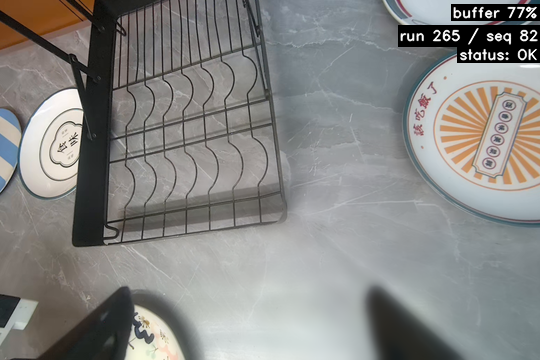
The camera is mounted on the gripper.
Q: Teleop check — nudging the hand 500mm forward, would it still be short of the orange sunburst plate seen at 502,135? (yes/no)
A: No.
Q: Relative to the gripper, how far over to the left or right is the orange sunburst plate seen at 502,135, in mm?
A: 294mm right.
